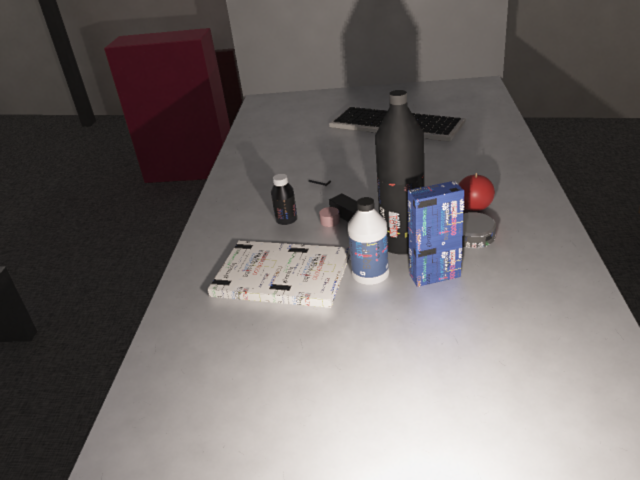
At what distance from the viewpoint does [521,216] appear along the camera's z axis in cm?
122.6

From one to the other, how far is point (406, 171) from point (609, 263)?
153.5cm

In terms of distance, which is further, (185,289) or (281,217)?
(281,217)

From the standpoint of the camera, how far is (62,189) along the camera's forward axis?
3256 mm

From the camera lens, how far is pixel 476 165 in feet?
4.69

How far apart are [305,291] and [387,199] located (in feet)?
0.75

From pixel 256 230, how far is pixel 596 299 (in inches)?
26.74

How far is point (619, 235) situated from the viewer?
2.39 meters

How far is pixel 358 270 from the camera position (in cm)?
108.2

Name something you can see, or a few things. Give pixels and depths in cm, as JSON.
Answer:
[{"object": "cylinder", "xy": [329, 217], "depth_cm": 125.4}, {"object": "can", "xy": [477, 230], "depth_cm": 113.8}]

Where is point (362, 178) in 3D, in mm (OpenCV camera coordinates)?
(103, -149, 1433)

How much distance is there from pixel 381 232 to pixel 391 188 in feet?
0.31

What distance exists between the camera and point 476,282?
1.06m

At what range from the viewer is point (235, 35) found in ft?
6.23

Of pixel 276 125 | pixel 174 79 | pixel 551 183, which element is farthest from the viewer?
pixel 174 79

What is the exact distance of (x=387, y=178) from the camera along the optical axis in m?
1.07

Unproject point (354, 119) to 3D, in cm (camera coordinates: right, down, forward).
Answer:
(9.9, -34.5, 169.6)

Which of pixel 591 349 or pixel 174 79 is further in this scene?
pixel 174 79
